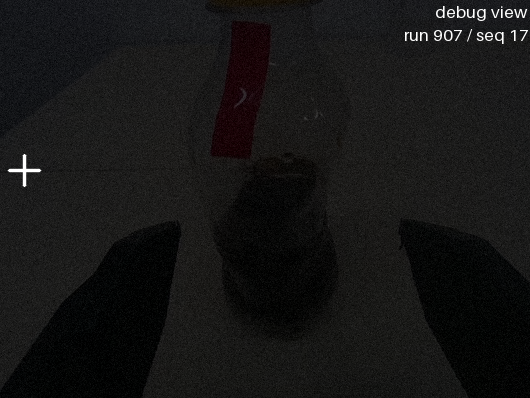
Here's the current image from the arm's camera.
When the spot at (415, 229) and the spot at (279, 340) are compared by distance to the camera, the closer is the spot at (415, 229).
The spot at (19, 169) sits two hundred ninety-five millimetres from the camera.
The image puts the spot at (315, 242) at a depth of one hundred forty-one millimetres.
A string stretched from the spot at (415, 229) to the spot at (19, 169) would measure three hundred thirty-seven millimetres.
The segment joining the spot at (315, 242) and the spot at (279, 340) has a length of fifty-five millimetres.
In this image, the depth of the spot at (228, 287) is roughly one hundred fifty-seven millimetres.
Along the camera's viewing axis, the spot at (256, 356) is one hundred fifty-two millimetres out.
